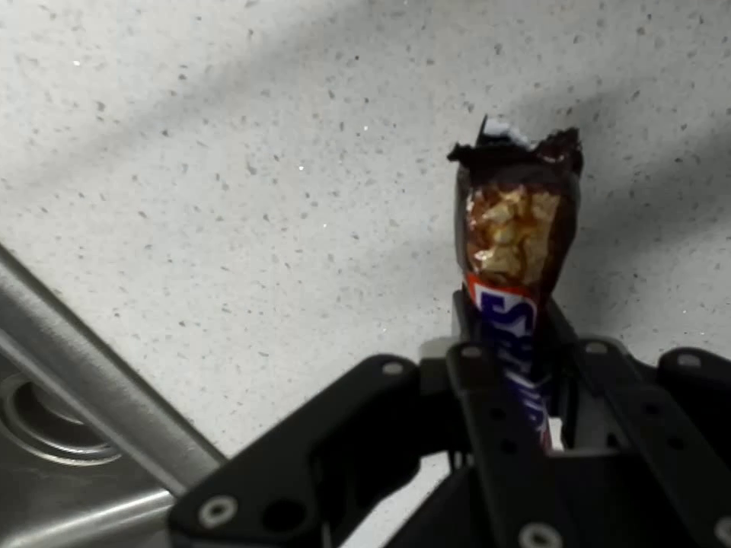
distant one of the point at 114,113, the packet near 515,228: point at 114,113
3D distance between the packet near 515,228 and the point at 520,239 (millimeters): 3
the point at 582,350 observed depth (millimeters): 124
